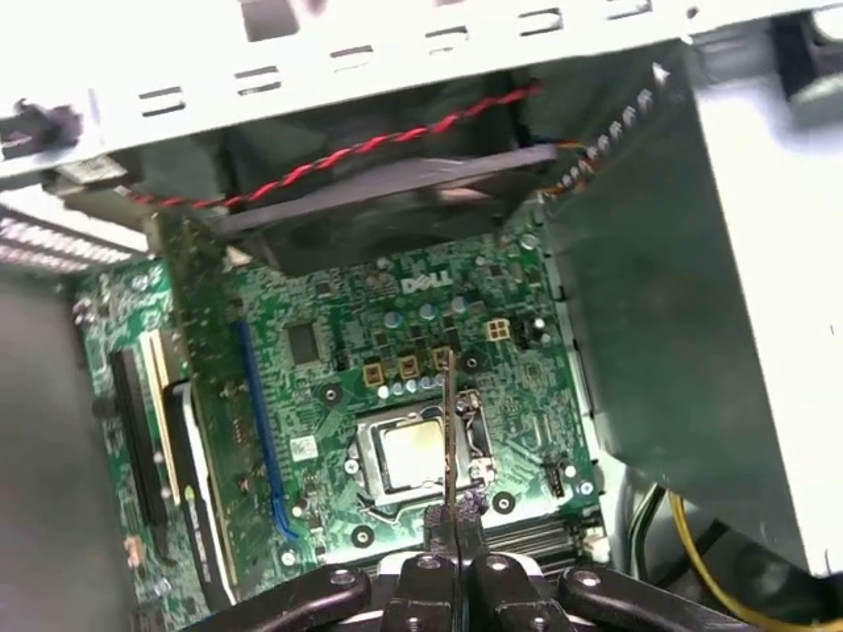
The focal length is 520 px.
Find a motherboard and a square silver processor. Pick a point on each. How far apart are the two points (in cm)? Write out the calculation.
Motherboard: at (303, 382), depth ≈ 27.2 cm
Square silver processor: at (399, 440), depth ≈ 26.6 cm
Difference in the image plane ≈ 5.8 cm
Depth difference = 27.2 − 26.6 = 0.6 cm
Distance = √(difference in the image plane² + depth difference²) = √(5.8² + 0.6²) = 5.8 cm
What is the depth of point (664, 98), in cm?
14.9
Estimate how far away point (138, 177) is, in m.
0.14
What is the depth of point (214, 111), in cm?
11.7
